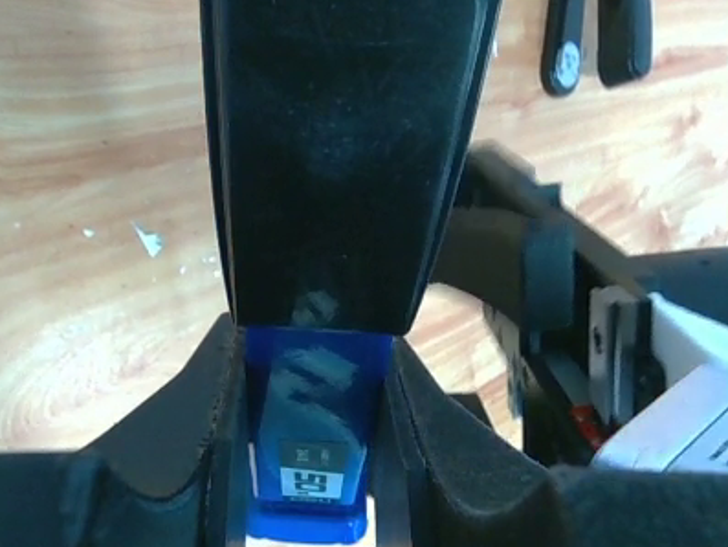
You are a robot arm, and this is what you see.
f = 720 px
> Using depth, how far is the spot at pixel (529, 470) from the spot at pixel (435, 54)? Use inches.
Close to 1.8 in.
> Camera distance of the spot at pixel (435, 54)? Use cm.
7.1 cm, roughly.
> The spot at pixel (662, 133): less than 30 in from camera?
yes
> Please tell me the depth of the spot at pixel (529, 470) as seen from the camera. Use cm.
Depth: 7.8 cm.
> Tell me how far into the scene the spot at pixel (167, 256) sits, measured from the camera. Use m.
The depth is 0.317 m.
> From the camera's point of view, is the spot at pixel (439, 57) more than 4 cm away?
yes
